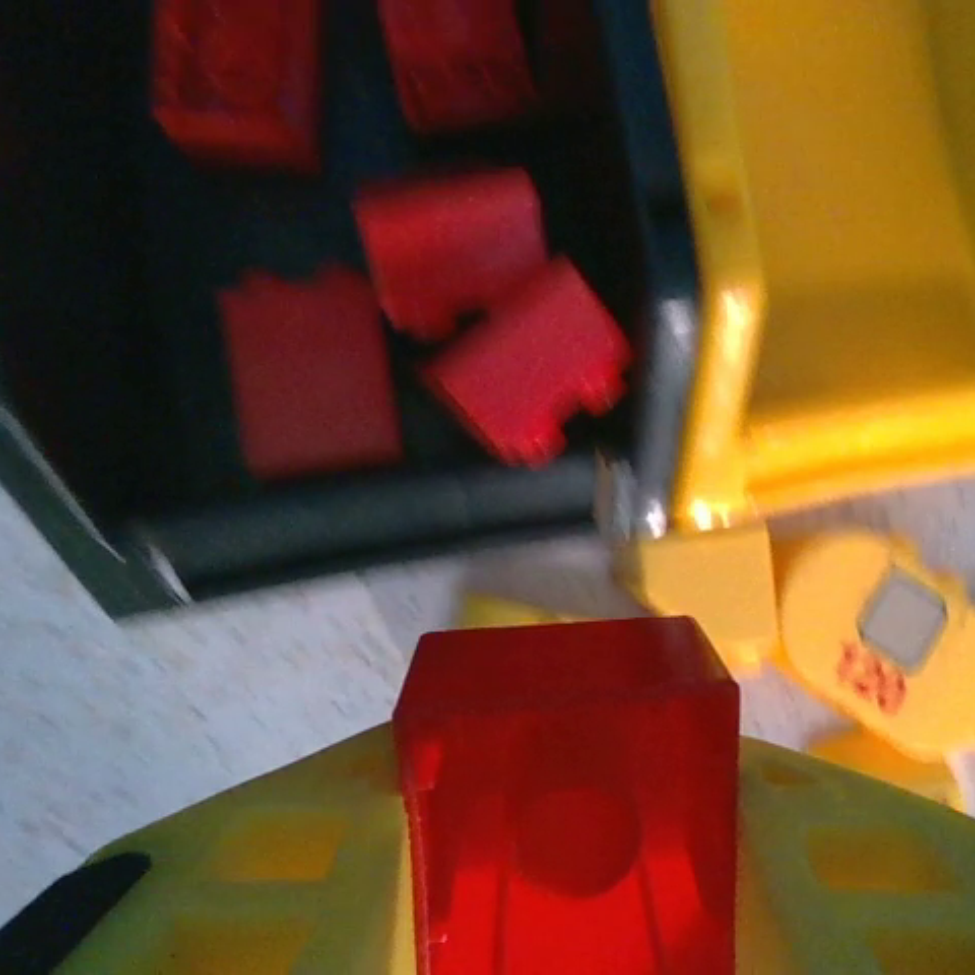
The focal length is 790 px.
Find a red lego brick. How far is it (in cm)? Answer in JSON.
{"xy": [567, 752], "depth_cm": 7.0}
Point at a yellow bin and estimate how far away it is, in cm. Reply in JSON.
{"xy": [951, 198], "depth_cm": 22.6}
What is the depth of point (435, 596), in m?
0.20
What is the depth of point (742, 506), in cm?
17.9
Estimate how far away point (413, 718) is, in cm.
6.8
